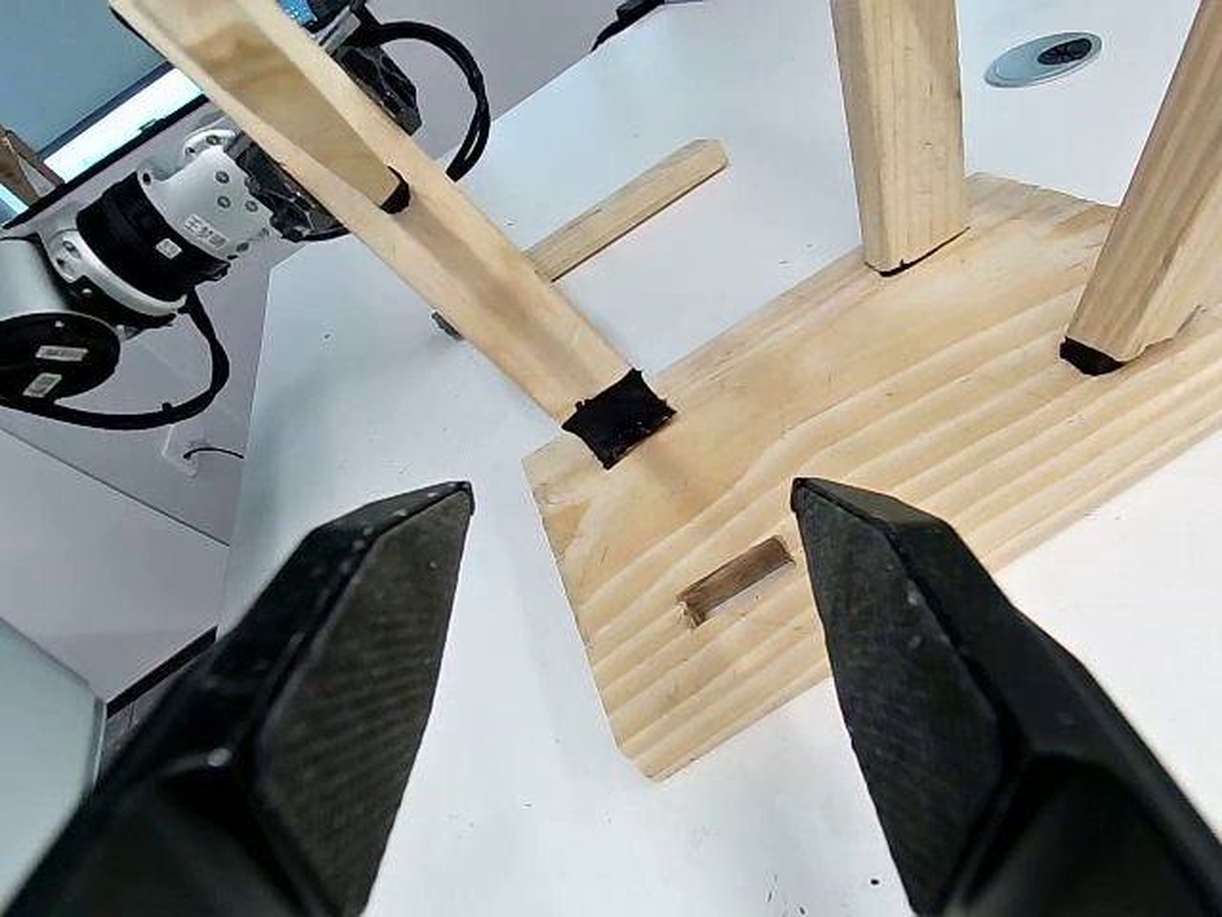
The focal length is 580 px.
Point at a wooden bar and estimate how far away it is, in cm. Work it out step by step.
Pixel: (898, 46)
Edges: (850, 137), (960, 126)
Size in the image = sqrt((960 - 850)^2 + (137 - 126)^2) = 111 px
True size ≈ 4.0 cm
Depth = focal length * true size / size in the image = 580 * 4.0 / 111 = 20.9 cm
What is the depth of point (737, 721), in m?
0.167
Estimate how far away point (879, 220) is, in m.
0.233
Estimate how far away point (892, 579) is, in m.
0.067
